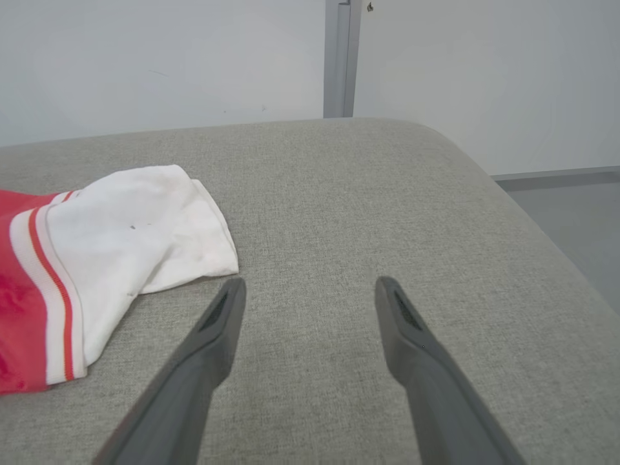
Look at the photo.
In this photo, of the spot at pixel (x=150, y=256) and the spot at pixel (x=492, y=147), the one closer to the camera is the spot at pixel (x=150, y=256).
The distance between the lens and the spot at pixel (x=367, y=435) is 142 mm.
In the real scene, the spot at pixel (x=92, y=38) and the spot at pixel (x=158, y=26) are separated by 89 mm, point to point.
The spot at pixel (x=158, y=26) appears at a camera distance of 412 mm.
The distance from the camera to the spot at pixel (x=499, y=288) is 207 mm.
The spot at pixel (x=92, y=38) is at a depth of 402 mm.
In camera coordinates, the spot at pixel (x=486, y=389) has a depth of 162 mm.
